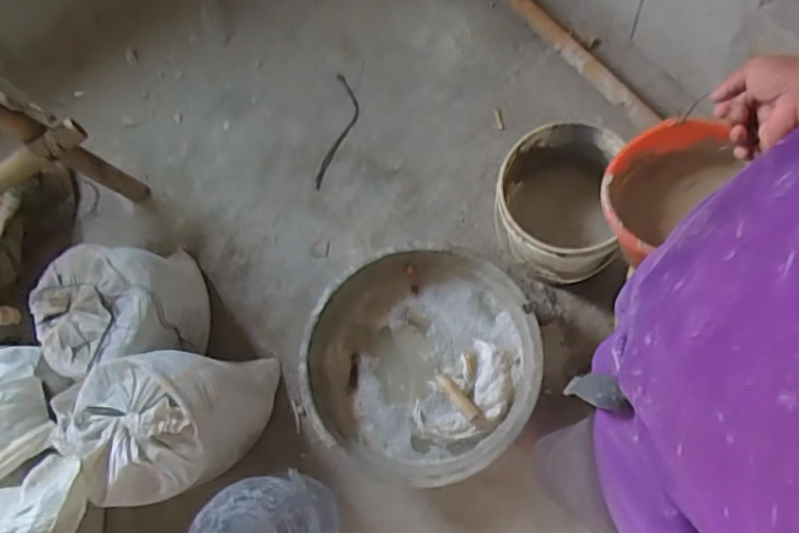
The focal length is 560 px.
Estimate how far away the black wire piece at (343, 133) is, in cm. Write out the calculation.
Edge pixels: (342, 73), (317, 191)
Real span ≈ 34.5 cm
Apparent span = √((342 - 317)² + (191 - 73)²) = 121 px
Depth = focal length × real span / apparent span = 560 × 34.5 / 121 = 159.7 cm
